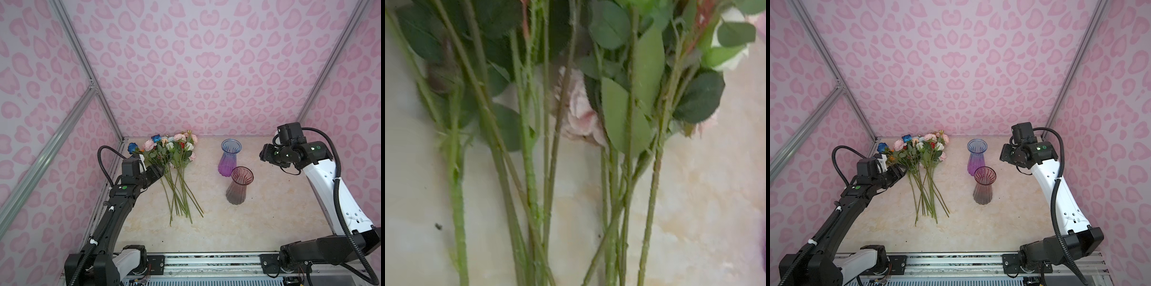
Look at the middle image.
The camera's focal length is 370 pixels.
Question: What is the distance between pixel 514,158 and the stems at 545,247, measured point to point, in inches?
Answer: 2.6

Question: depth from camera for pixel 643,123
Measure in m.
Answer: 0.278

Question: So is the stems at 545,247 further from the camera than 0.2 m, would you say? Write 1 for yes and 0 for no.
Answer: 1

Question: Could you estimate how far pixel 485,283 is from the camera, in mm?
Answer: 258

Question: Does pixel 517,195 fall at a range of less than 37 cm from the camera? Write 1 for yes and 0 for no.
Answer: 1

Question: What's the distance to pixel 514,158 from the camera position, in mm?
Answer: 291

